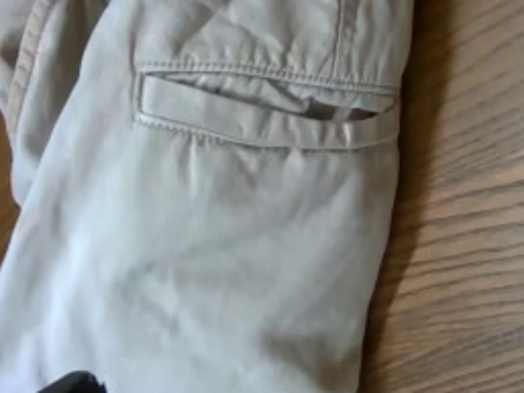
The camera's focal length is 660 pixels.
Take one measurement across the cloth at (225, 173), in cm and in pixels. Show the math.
True span ≈ 16.3 cm
Edge pixels: (10, 135), (389, 202)
Span in the image = √((389 − 10)² + (202 − 135)²) = 385 px
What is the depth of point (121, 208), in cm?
23.4
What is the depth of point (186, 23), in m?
0.229
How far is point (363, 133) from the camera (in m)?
0.271
